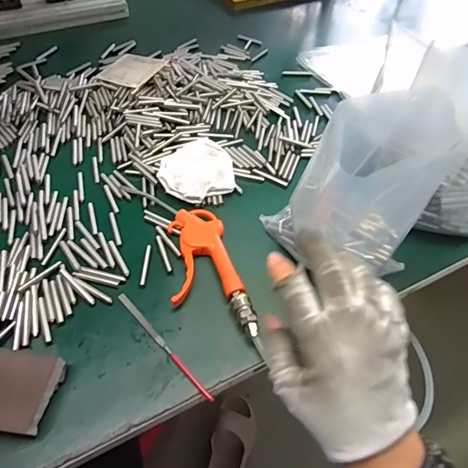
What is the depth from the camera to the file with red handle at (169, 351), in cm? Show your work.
Edge pixels: (119, 294), (211, 401)
Real size parallel to the image plane ≈ 14.8 cm
Size in pixels = √((211 - 119)² + (401 - 294)²) = 141 px
Focal length ≈ 390 px
Distance = focal length × real size / size in pixels = 390 × 14.8 / 141 = 40.9 cm
